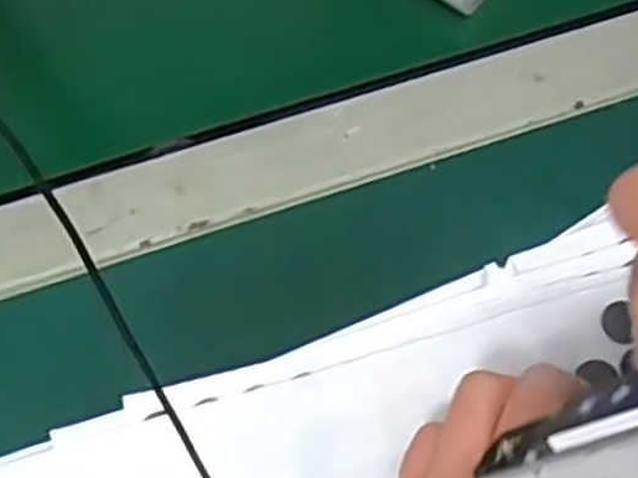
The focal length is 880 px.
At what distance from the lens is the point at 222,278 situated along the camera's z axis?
340 mm

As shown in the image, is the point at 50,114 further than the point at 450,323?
Yes

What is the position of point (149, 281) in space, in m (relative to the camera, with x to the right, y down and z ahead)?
(-0.062, 0.016, 0.333)

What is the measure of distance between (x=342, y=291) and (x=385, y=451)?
0.078 m

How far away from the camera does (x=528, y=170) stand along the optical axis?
1.181 feet

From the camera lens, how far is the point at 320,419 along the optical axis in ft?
0.955

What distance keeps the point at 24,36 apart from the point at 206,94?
167 millimetres

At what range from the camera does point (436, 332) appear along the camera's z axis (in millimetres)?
303

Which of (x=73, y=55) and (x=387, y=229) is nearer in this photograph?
(x=387, y=229)

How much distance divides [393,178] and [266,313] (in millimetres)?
76

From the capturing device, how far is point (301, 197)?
1.196 feet

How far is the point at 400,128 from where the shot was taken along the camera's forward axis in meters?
0.370

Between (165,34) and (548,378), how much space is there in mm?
685

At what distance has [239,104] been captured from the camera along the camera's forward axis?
2.890 feet

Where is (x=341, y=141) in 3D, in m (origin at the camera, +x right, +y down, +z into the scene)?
(0.010, -0.041, 0.372)

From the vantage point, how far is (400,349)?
0.302 metres

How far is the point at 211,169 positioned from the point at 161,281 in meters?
0.059

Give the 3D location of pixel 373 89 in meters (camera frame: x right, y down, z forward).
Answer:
(0.025, -0.065, 0.383)

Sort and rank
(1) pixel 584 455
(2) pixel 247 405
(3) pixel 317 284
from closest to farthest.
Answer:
1. (1) pixel 584 455
2. (2) pixel 247 405
3. (3) pixel 317 284

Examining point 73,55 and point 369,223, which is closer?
point 369,223

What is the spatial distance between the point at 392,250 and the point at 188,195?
8.6 cm

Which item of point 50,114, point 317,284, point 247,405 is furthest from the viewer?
point 50,114

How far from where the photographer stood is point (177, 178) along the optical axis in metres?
0.367
